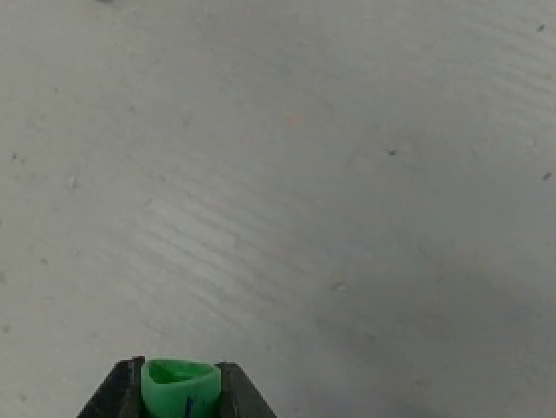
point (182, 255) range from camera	8.0 inches
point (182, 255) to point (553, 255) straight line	3.5 inches
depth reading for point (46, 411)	8.6 inches
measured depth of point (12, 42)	8.5 inches
